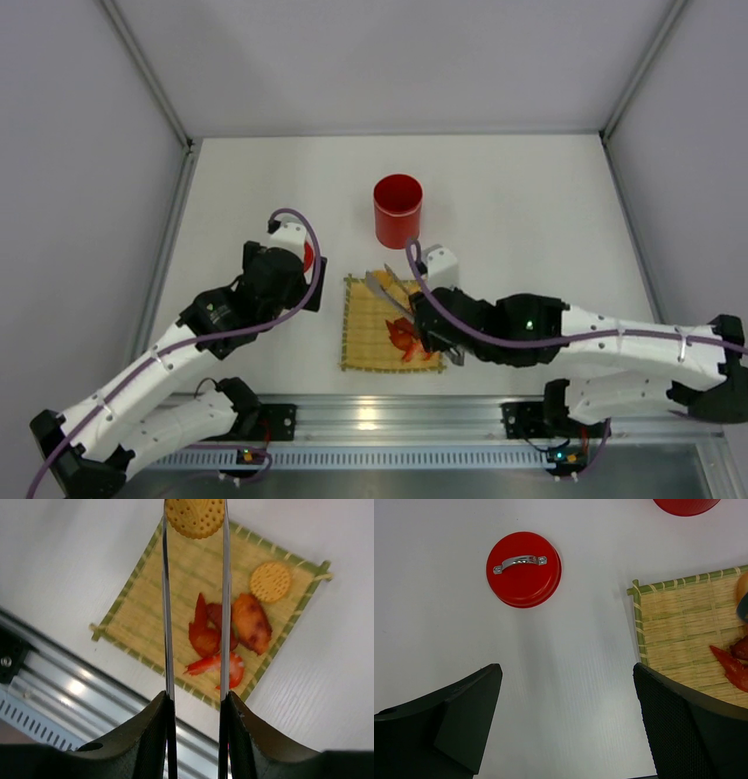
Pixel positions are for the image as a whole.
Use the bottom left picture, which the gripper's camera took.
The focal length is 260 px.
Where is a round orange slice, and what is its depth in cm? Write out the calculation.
Pixel: (194, 515)
Edge pixels: (167, 519), (223, 519)
Size in pixels = 223 − 167 = 56 px
Physical size ≈ 4.3 cm
Depth = focal length × physical size ÷ size in pixels = 260 × 4.3 ÷ 56 = 20.0 cm
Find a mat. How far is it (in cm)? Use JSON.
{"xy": [157, 585], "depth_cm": 33.7}
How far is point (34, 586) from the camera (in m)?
0.364
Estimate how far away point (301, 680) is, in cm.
32.5
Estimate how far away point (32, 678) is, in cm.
36.9
